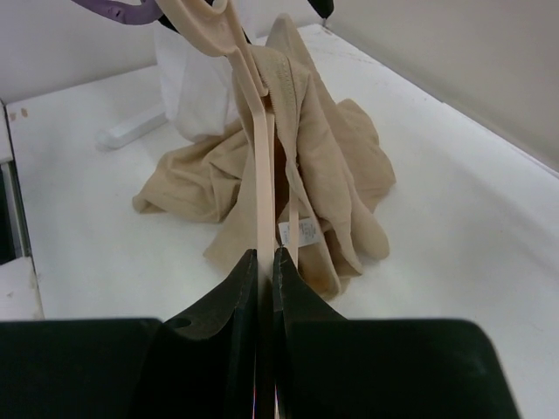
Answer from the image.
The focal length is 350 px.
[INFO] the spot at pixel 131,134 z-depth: 21.7 inches.
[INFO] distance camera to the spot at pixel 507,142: 22.5 inches.
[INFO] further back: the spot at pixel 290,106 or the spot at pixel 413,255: The spot at pixel 413,255.
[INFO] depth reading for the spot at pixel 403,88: 26.4 inches.
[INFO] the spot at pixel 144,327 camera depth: 1.3 inches.
